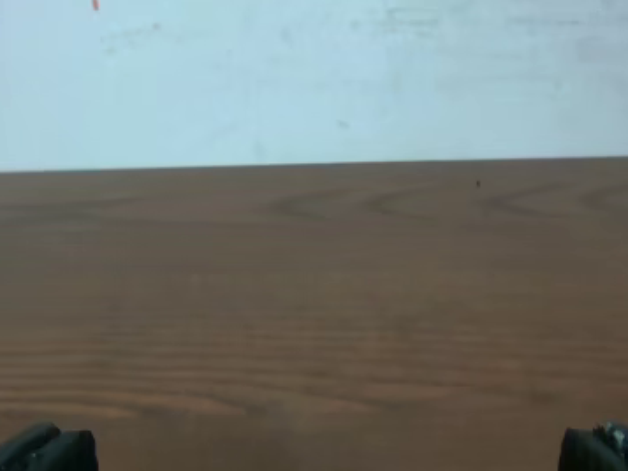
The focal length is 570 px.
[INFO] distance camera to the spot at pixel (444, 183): 0.564 metres
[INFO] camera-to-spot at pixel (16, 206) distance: 0.559 metres
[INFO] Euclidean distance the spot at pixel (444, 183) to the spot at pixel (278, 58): 0.205 metres
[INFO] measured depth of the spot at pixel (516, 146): 0.620 metres
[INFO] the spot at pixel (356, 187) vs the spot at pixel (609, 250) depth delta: 0.119 metres
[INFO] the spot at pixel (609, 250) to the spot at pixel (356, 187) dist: 0.234 metres
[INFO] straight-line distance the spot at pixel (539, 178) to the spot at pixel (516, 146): 0.066 metres
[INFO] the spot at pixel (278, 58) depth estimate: 0.574 metres
